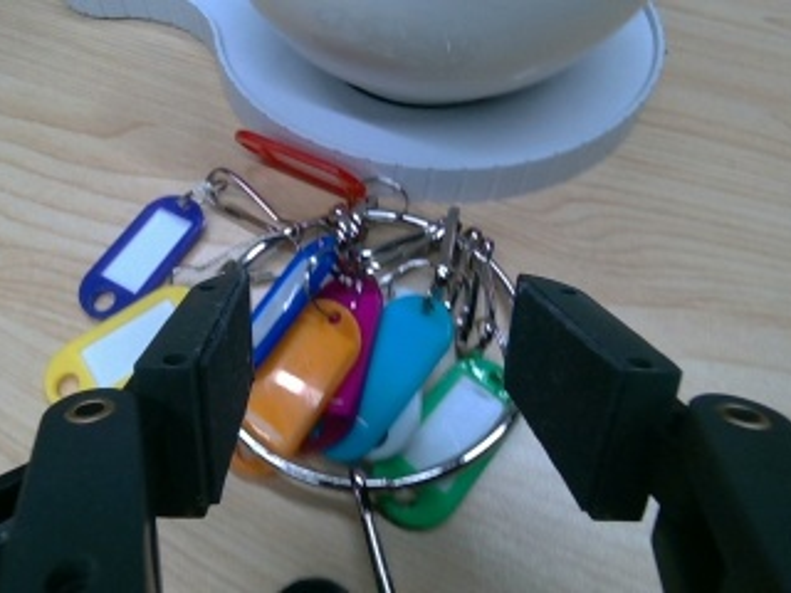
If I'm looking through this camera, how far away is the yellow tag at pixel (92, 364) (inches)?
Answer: 5.6
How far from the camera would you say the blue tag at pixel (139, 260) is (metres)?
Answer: 0.162
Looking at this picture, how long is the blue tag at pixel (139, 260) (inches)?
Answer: 1.9
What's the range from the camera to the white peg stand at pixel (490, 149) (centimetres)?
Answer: 16.9
